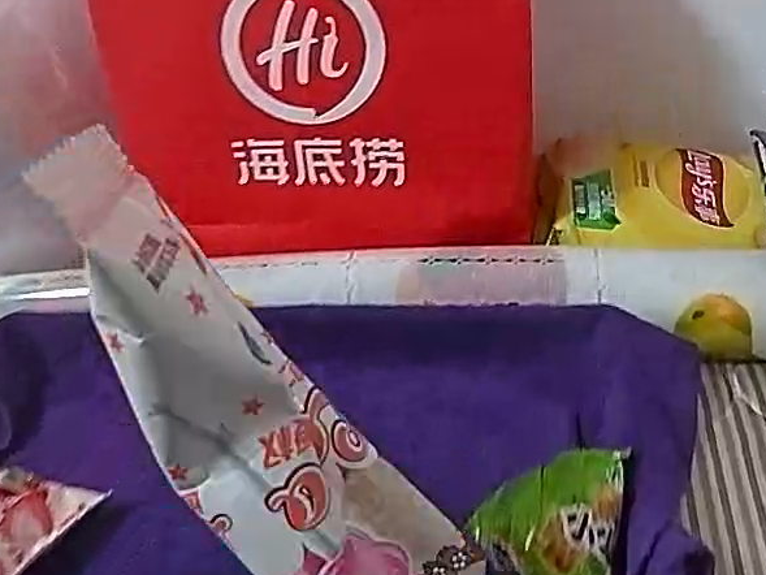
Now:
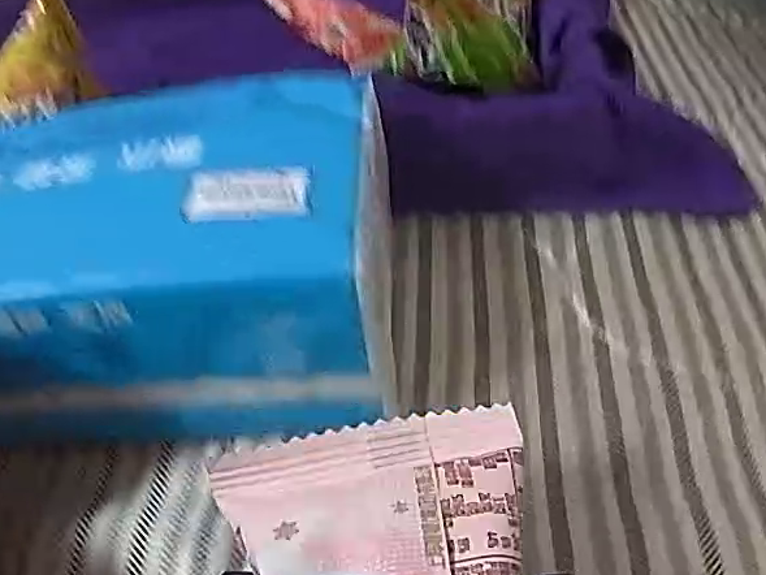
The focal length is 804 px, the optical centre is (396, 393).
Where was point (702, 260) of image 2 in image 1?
out of view
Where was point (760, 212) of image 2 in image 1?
out of view
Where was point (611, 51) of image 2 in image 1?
out of view
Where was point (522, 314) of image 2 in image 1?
out of view
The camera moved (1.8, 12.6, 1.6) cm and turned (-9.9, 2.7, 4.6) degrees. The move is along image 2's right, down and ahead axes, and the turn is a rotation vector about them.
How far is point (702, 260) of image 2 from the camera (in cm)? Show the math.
In image 1: out of view, so can't triangulate
Depth by eye ~ 22.7 cm
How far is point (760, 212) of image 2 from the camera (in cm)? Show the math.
In image 1: out of view, so can't triangulate
Depth by eye ~ 24.0 cm
